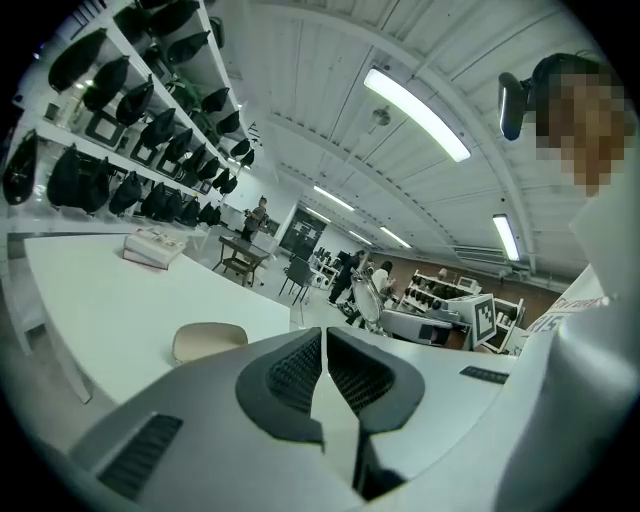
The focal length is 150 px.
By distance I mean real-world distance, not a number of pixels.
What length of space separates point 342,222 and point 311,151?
2199mm

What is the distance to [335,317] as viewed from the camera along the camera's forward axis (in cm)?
302.2

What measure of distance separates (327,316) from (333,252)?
2231 mm

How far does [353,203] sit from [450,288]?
11.406 ft

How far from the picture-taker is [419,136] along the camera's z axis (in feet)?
4.47

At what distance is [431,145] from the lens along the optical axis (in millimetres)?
1375

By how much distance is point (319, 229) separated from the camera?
4459 millimetres

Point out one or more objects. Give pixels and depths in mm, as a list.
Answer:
- case (208,341): 247 mm

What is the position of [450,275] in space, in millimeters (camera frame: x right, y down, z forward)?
(3286, 529, 3136)

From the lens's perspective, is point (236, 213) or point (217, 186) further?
point (236, 213)

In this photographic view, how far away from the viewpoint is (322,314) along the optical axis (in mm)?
2840

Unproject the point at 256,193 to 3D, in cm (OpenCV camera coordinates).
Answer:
(-191.4, -181.7, 409.1)

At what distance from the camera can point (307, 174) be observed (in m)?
4.02

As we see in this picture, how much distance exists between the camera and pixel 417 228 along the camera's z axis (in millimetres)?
3691

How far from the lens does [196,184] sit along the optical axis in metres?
1.22

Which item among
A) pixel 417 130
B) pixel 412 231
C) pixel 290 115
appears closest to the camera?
pixel 417 130

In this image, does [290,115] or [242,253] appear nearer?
[242,253]

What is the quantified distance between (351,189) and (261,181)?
262.0 cm
